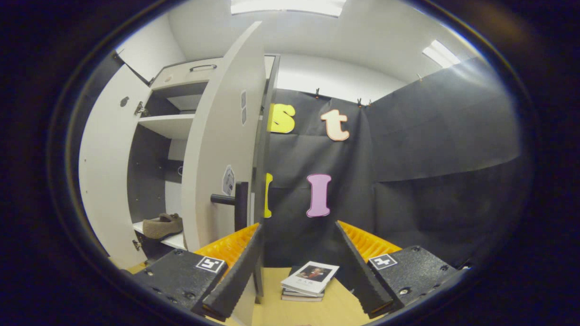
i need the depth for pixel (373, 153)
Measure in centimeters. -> 96.4
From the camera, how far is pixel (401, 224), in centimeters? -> 66.0
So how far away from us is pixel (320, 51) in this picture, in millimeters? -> 1314
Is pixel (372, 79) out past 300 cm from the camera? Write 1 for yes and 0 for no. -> 0
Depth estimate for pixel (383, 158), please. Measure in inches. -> 34.7
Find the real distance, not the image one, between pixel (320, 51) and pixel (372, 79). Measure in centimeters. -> 73.0
